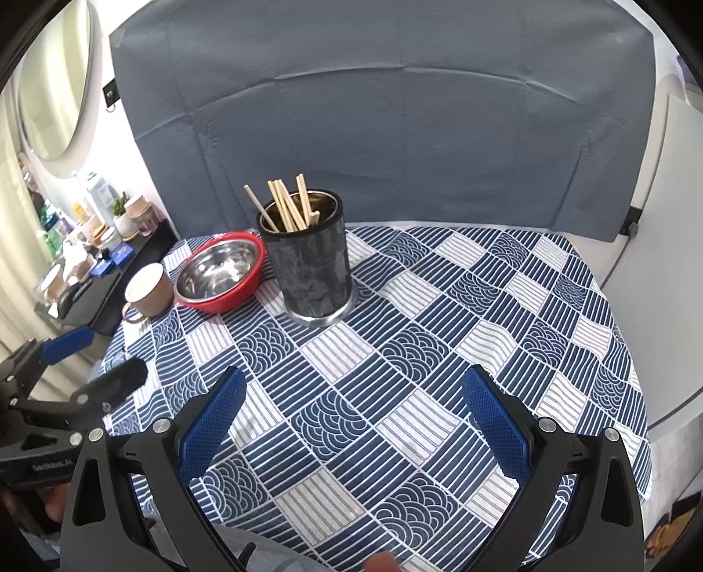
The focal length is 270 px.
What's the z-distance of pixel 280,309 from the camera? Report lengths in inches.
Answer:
17
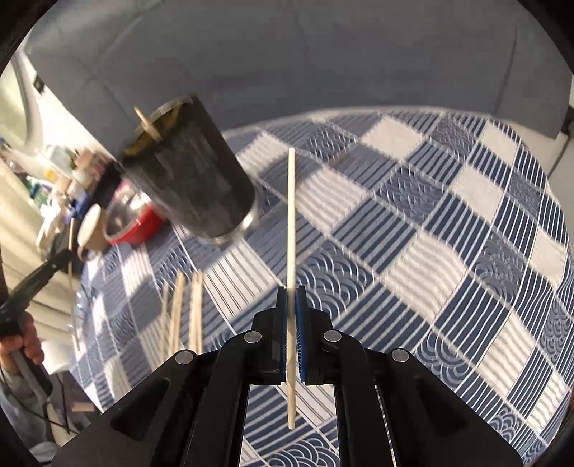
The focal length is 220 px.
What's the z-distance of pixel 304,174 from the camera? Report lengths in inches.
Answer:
11
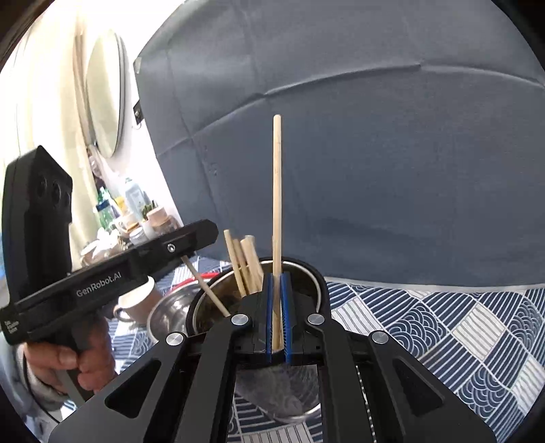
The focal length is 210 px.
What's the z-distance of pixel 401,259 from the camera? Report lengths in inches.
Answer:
10
